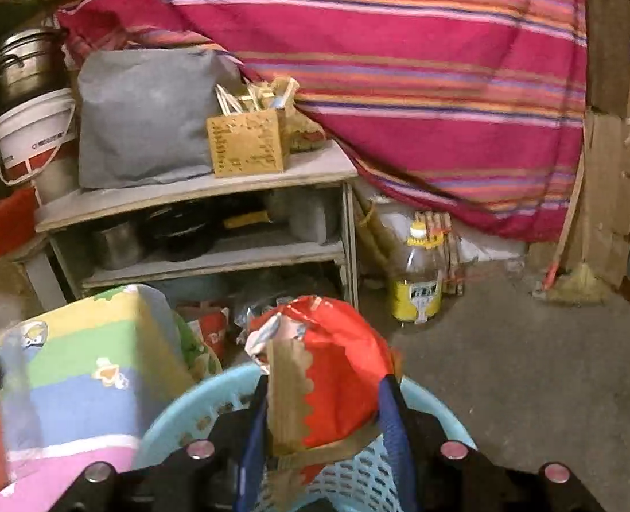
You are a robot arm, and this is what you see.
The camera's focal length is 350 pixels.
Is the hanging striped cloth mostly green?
No, it is mostly pinkish red.
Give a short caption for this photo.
Gripper holding a red packet over a basket
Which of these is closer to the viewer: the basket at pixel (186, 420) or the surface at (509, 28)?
the basket at pixel (186, 420)
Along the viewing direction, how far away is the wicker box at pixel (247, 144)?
Close to 68.2 cm.
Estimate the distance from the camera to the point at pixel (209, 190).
Somewhere near 67.9 cm.
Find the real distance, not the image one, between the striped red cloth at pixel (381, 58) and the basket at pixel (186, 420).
99.6 cm
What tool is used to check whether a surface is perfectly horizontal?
A spirit level
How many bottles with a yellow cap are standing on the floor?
There is one bottle with a yellow cap on the floor.
